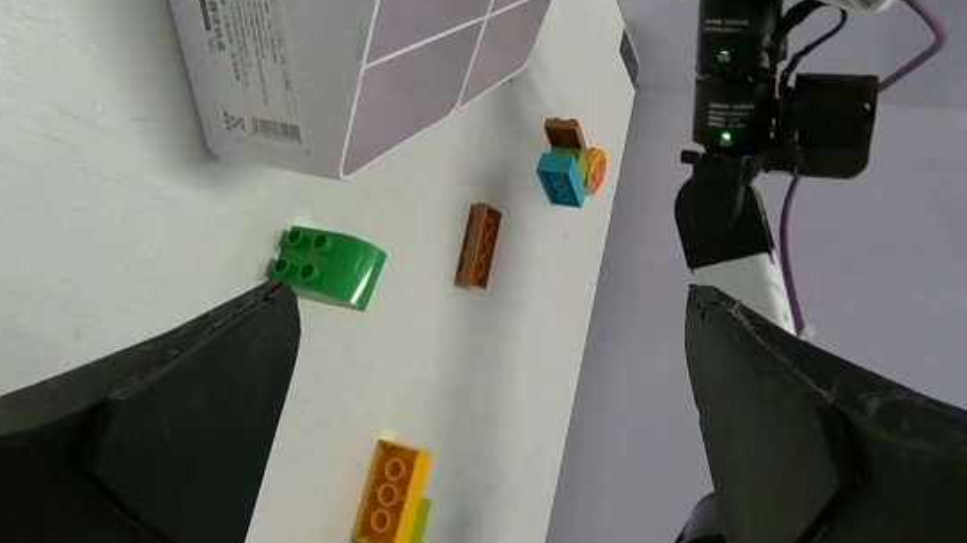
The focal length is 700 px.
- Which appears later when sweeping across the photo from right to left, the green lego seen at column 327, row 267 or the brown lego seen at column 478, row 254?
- the green lego
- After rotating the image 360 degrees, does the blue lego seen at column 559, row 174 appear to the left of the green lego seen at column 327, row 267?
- no
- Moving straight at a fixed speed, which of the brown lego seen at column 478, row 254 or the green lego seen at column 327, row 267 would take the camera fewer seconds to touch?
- the green lego
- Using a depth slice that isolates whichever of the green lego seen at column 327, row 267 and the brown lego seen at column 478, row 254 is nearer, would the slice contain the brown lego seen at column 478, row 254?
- no
